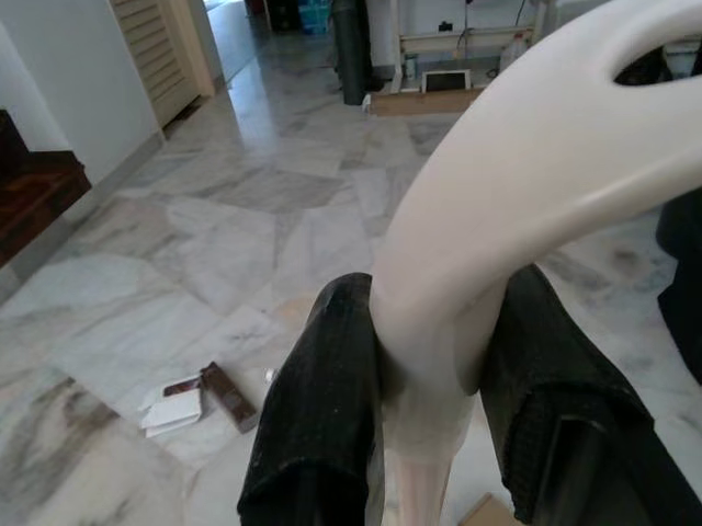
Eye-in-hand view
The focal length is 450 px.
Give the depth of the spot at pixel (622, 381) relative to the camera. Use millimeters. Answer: around 67 millimeters
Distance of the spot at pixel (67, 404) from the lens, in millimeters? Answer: around 1010 millimeters
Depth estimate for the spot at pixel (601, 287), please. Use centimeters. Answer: around 112.4 centimeters
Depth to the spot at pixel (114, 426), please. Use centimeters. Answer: around 95.4 centimeters
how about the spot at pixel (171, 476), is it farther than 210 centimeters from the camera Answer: no
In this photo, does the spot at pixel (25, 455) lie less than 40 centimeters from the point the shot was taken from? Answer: no
